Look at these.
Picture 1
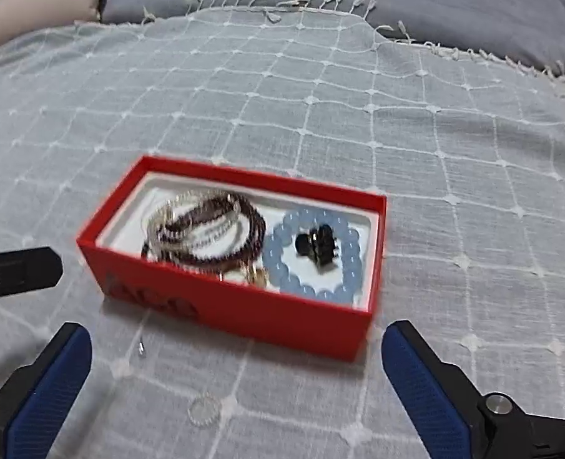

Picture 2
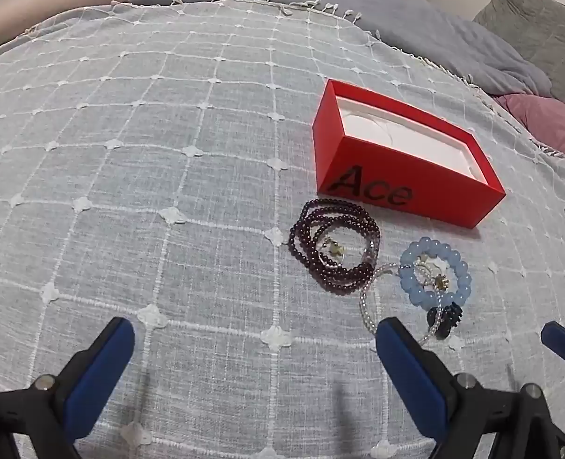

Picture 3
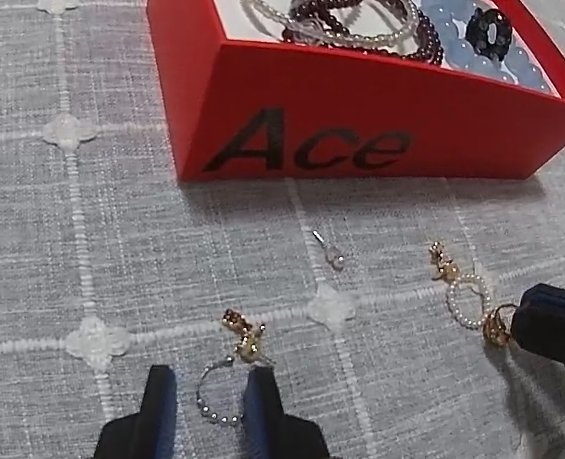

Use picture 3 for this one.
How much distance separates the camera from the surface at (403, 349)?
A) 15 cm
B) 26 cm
A
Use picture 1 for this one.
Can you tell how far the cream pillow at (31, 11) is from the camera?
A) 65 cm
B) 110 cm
A
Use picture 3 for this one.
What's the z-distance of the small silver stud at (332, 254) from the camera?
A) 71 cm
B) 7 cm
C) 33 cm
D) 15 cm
D
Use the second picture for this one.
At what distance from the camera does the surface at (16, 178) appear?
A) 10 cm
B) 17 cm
B
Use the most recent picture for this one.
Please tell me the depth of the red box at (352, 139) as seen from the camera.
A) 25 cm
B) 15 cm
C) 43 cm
B
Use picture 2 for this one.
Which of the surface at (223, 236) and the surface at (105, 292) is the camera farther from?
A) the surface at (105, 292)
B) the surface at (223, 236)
B
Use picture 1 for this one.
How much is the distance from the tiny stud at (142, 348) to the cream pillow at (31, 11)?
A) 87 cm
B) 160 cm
A
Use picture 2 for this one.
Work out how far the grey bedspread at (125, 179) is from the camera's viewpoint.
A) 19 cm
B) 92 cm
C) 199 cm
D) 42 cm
A
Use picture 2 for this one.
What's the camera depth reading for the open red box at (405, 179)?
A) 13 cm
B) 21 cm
B
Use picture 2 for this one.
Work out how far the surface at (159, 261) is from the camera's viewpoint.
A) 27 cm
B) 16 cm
B
